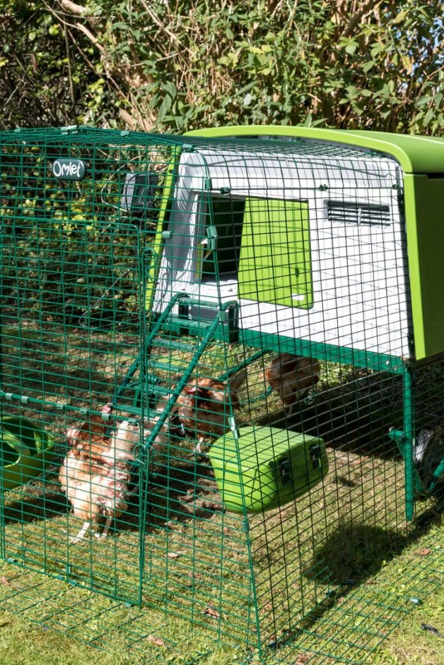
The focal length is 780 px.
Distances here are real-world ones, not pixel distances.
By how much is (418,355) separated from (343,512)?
1.07 meters

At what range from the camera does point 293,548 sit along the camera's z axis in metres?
3.81

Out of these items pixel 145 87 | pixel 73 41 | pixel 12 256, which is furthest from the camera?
pixel 73 41

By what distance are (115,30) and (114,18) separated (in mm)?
119

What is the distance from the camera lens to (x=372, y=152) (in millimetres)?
4007

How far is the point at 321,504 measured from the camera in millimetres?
4503

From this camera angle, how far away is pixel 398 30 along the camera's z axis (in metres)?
5.69

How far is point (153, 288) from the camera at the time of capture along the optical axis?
10.9 feet

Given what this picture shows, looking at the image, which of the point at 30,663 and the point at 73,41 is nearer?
the point at 30,663

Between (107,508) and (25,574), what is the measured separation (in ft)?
1.61

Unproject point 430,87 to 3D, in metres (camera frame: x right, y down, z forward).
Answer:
(1.53, -1.80, 5.69)

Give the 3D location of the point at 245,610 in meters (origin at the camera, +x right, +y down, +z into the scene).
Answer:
(0.10, 1.22, 3.38)

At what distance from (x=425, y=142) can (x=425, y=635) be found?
249 centimetres

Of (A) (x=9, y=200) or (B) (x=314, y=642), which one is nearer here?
(B) (x=314, y=642)

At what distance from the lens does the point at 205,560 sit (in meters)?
3.84

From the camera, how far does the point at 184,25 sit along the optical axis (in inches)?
246

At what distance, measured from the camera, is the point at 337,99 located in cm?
586

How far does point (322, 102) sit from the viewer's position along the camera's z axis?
19.0 feet

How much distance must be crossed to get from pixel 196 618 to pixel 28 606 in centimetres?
75

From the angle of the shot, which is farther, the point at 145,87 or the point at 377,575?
the point at 145,87

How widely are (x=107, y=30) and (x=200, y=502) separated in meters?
4.34

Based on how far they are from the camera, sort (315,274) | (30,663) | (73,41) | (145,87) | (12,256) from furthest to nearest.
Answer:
1. (73,41)
2. (145,87)
3. (315,274)
4. (12,256)
5. (30,663)

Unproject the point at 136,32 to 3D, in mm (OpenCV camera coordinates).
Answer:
(-695, -2448, 6359)
